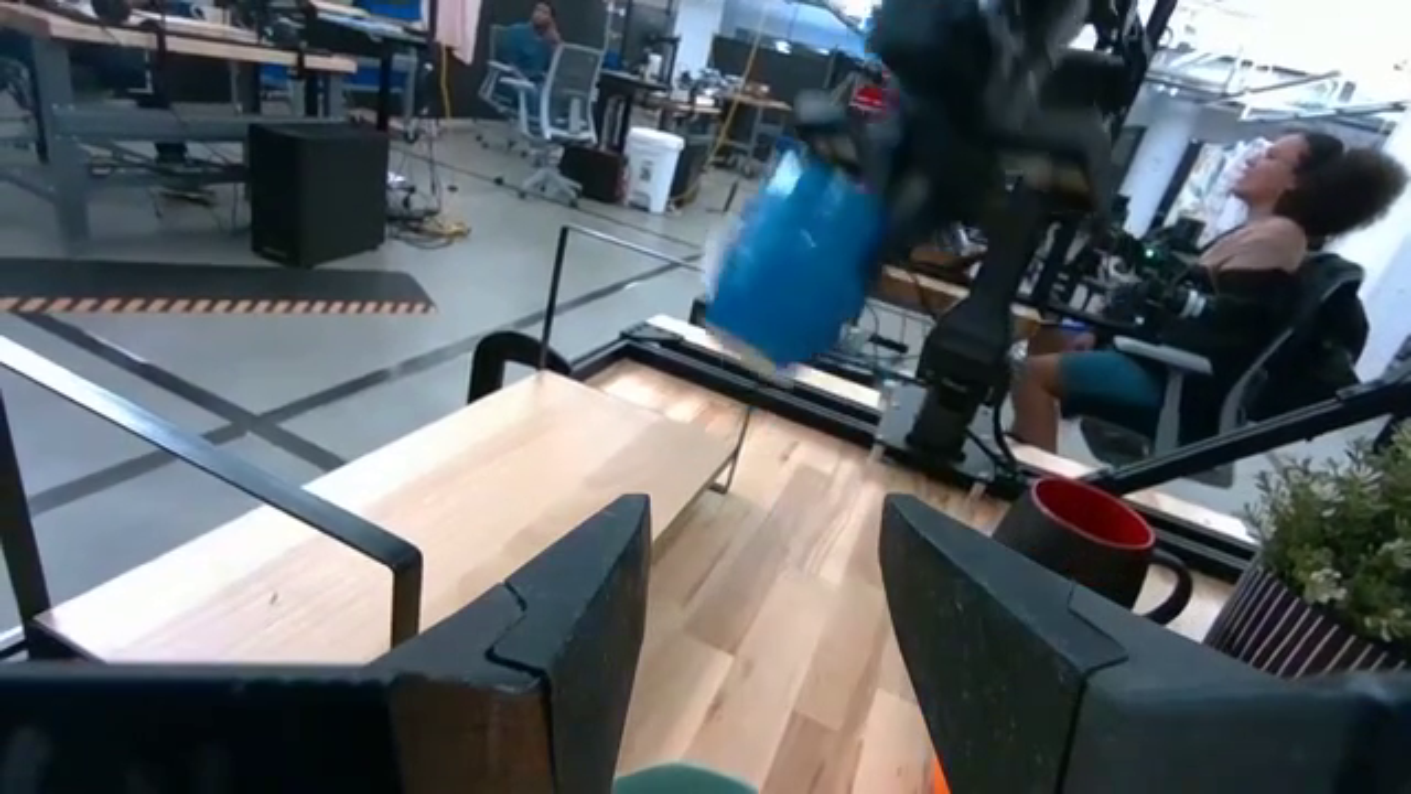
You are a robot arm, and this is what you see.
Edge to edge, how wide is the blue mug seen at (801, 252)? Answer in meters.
0.079 meters
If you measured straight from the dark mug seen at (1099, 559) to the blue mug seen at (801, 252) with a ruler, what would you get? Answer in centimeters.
28.8 centimeters
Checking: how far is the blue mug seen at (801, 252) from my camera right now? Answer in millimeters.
381 millimeters
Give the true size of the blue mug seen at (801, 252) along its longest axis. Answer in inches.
4.4 inches
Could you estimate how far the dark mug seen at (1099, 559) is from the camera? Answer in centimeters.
46.5 centimeters
